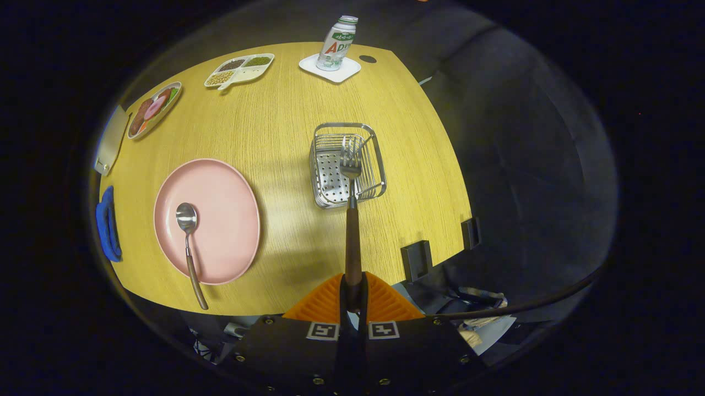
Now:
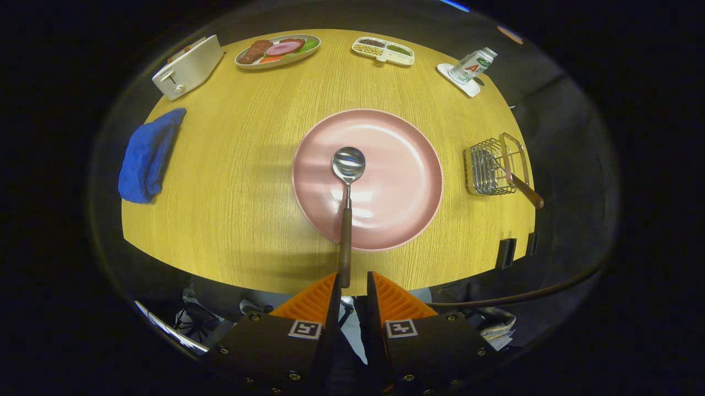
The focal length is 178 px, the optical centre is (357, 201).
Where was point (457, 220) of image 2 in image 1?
[309, 244]
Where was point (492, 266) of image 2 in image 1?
[401, 278]
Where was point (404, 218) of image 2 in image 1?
[239, 254]
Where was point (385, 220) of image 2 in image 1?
[225, 258]
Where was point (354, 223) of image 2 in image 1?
[206, 263]
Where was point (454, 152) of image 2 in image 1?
[294, 164]
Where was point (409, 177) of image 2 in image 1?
[234, 214]
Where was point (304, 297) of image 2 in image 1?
on the gripper
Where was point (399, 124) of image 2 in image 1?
[212, 164]
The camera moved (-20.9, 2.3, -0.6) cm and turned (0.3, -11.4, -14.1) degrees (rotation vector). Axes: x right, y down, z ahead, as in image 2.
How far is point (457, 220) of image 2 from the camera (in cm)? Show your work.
In image 1: (309, 244)
Lens distortion: too large to triangulate
Estimated depth ≈ 26.8 cm
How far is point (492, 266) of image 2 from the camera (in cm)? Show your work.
In image 1: (401, 278)
Lens distortion: too large to triangulate
Estimated depth ≈ 28.0 cm
